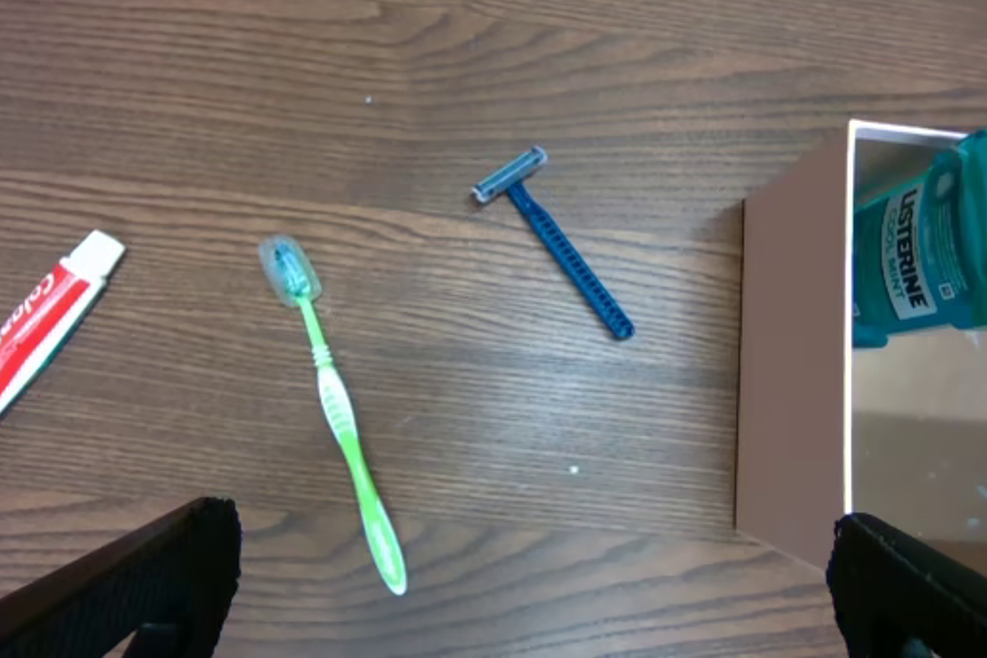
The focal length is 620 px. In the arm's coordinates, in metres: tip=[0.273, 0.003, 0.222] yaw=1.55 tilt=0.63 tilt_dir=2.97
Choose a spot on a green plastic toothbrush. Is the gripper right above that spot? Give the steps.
Green plastic toothbrush: at (285, 263)
Spot straight below the gripper: (482, 453)
Error right in the image ≈ -0.099 m
Error up in the image ≈ 0.092 m
Image right, in the arm's axes = (cos(yaw), sin(yaw)) = (cos(1.55), sin(1.55)) = (0.021, 1.000)
Image up, in the arm's axes = (-sin(yaw), cos(yaw)) = (-1.000, 0.021)
Move = error right × image right + error up × image up = -0.099 × (0.021, 1.000) + 0.092 × (-1.000, 0.021) = (-0.094, -0.097) m
Target = tip + move = (0.273, 0.003) + (-0.094, -0.097) = (0.179, -0.094) m
Length of the move = √((-0.094)² + (-0.097)²) = 0.135 m
Lined up (within 0.02 m)? 0.135 ≥ 0.02, so no
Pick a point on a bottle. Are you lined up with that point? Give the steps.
Bottle: at (970, 238)
Spot straight below the gripper: (482, 453)
Error right in the image ≈ 0.172 m
Error up in the image ≈ 0.084 m
Image right, in the arm's axes = (cos(yaw), sin(yaw)) = (cos(1.55), sin(1.55)) = (0.021, 1.000)
Image up, in the arm's axes = (-sin(yaw), cos(yaw)) = (-1.000, 0.021)
Move = error right × image right + error up × image up = 0.172 × (0.021, 1.000) + 0.084 × (-1.000, 0.021) = (-0.080, 0.174) m
Target = tip + move = (0.273, 0.003) + (-0.080, 0.174) = (0.193, 0.177) m
Length of the move = √((-0.080)² + 0.174²) = 0.192 m
Lined up (within 0.02 m)? 0.192 ≥ 0.02, so no
